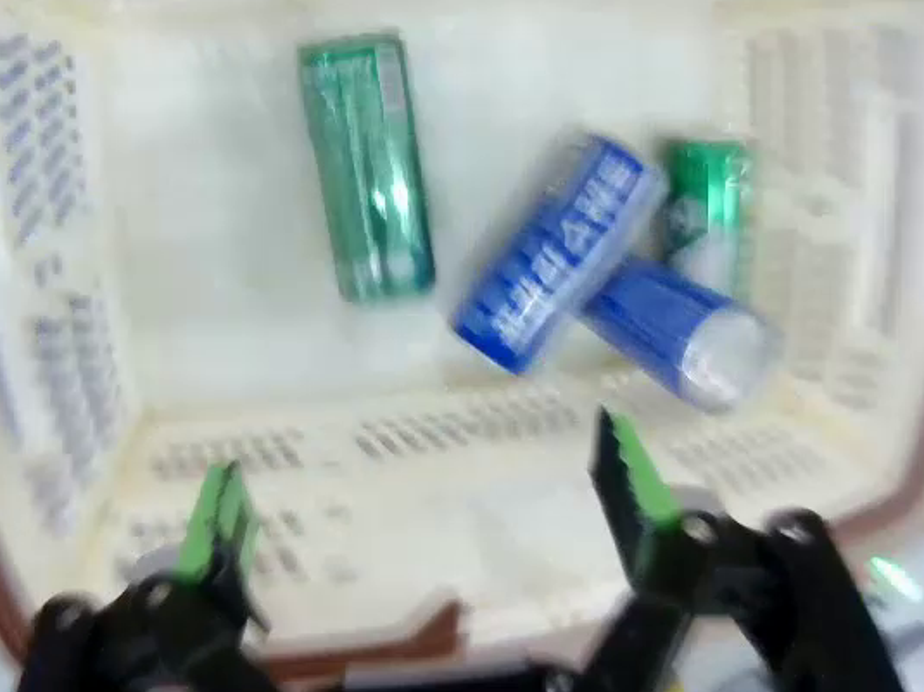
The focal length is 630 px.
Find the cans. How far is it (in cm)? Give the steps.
Location: (553, 273)
Edge pixels: (489, 357), (629, 150)
Size in pixels = sqrt((629 - 489)^2 + (357 - 150)^2) = 250 px
Actual size: about 12.9 cm
Distance from the camera = focal length * actual size / size in pixels = 630 * 12.9 / 250 = 32.5 cm
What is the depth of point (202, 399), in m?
0.353
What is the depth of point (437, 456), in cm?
30.4
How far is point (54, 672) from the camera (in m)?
0.075
